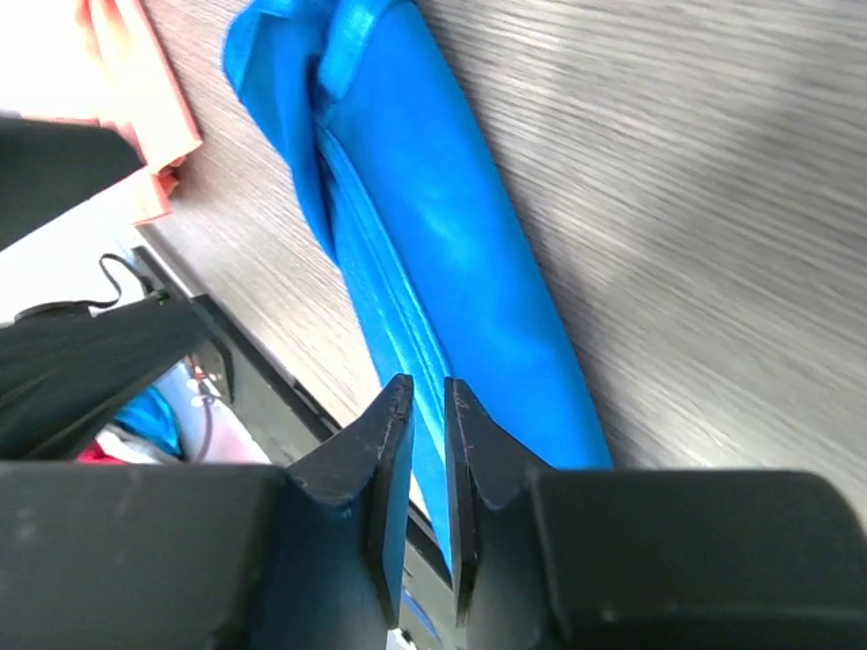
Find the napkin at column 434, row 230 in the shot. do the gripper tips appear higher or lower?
Lower.
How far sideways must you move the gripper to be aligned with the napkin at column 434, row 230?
Right 0.2 cm.
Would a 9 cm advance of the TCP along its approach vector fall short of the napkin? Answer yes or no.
No.
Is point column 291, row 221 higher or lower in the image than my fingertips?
Higher.
